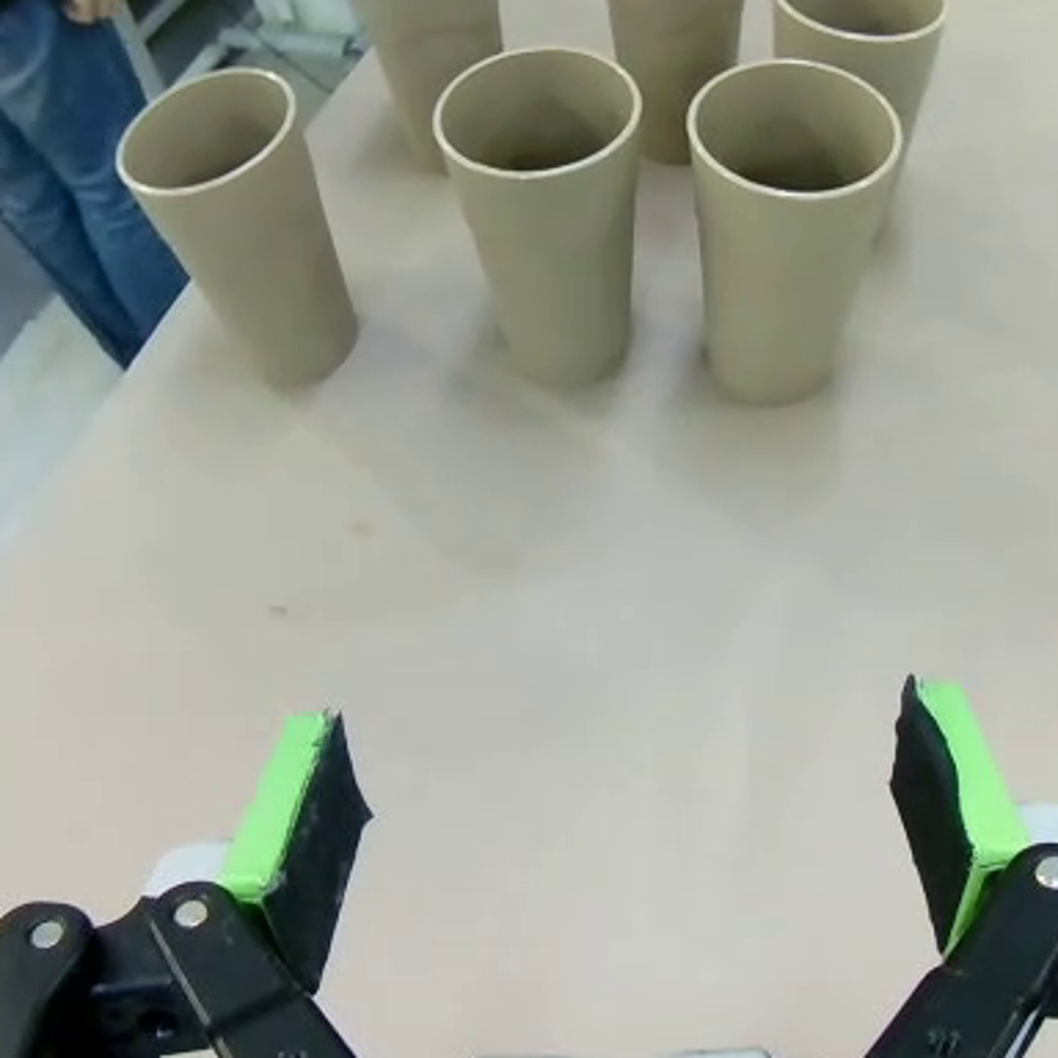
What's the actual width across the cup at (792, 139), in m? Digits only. 0.074
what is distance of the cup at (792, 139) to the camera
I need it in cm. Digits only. 43.2
